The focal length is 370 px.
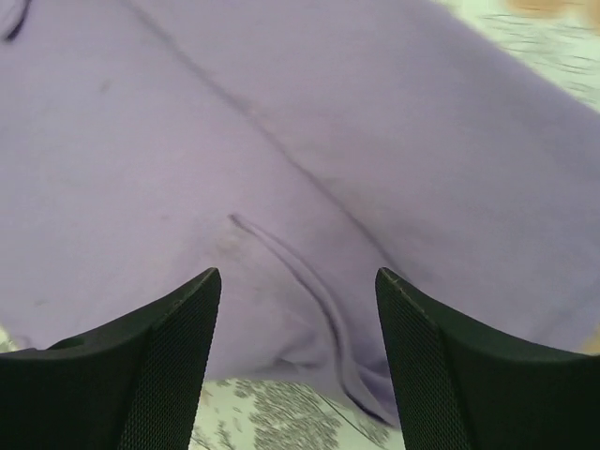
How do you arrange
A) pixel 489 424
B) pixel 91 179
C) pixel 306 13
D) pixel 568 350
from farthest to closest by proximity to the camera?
pixel 91 179
pixel 306 13
pixel 568 350
pixel 489 424

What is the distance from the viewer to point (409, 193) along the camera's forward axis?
207 mm

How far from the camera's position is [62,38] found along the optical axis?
0.266 meters

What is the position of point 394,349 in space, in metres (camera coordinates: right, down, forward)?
(0.031, 0.039, 0.119)

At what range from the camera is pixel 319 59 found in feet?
0.710

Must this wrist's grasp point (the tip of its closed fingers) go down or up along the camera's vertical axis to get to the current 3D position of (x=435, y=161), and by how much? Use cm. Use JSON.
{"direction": "up", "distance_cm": 5.6}

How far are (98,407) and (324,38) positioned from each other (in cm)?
21.6

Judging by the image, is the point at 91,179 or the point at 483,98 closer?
the point at 483,98

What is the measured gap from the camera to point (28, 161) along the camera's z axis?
27.5 cm

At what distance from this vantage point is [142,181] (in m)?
0.250

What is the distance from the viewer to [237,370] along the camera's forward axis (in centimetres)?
23.5

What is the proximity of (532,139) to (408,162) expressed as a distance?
64 mm

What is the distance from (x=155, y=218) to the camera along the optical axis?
0.814ft

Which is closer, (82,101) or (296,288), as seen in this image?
(296,288)

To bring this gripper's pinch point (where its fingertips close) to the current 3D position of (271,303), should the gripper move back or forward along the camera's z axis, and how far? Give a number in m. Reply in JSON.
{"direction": "forward", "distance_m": 0.078}

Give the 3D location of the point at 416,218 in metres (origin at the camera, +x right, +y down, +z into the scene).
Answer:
(0.065, -0.006, 0.207)

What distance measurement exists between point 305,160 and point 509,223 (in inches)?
4.67

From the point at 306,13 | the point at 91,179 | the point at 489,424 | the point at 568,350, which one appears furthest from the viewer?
the point at 91,179

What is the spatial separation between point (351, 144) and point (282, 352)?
0.133 metres

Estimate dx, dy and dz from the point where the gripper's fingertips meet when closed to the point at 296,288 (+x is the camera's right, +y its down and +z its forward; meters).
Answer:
(-0.001, 0.017, 0.074)

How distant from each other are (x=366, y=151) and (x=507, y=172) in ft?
0.250

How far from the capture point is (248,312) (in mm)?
232

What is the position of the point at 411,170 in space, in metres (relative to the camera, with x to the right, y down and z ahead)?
(0.062, -0.033, 0.206)

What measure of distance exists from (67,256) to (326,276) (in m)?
0.192

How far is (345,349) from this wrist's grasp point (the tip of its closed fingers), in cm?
9.1

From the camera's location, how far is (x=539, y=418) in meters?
0.052

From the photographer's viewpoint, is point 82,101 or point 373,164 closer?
point 373,164
